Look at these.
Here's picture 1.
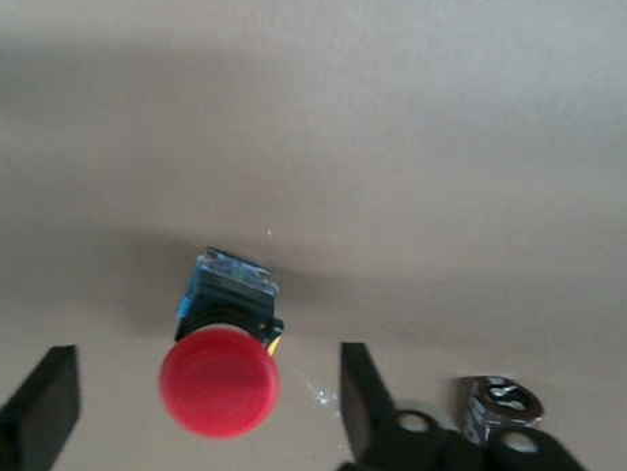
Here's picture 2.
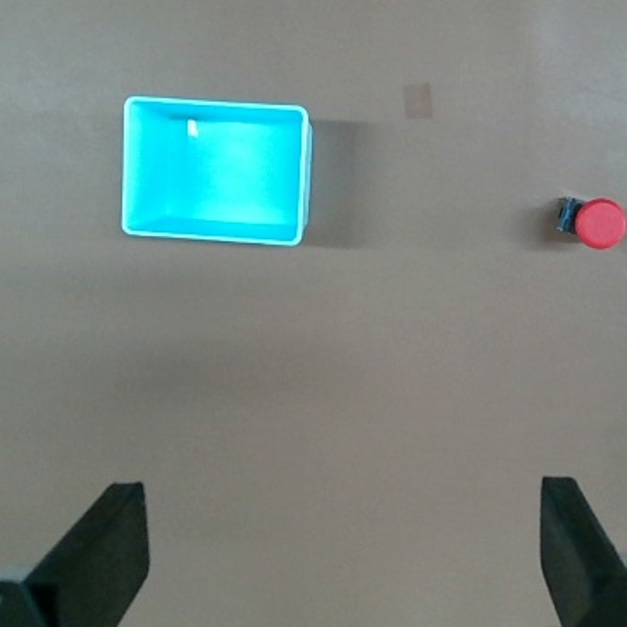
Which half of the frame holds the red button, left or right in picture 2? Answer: right
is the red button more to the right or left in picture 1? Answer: left
